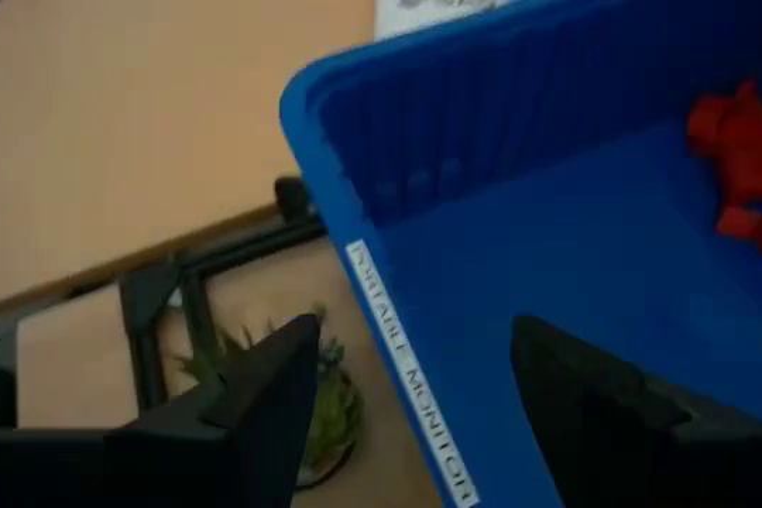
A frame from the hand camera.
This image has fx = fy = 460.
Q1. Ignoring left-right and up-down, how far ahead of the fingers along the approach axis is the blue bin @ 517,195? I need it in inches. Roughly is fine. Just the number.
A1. 15

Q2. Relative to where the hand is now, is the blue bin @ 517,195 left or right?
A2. right

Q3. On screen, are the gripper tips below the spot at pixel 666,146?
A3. yes

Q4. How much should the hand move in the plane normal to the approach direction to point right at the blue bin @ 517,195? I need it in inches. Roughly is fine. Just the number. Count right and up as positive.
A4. 6, -2

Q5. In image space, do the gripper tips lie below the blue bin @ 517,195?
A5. yes

